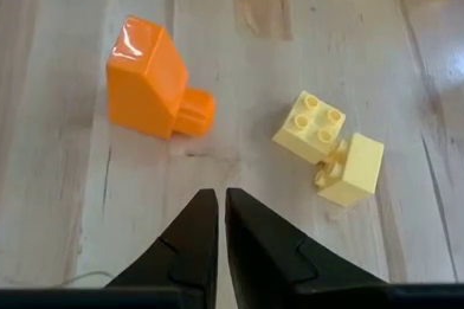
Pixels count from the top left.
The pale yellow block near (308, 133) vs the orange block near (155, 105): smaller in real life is the pale yellow block.
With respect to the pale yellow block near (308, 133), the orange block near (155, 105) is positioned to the left in the frame.
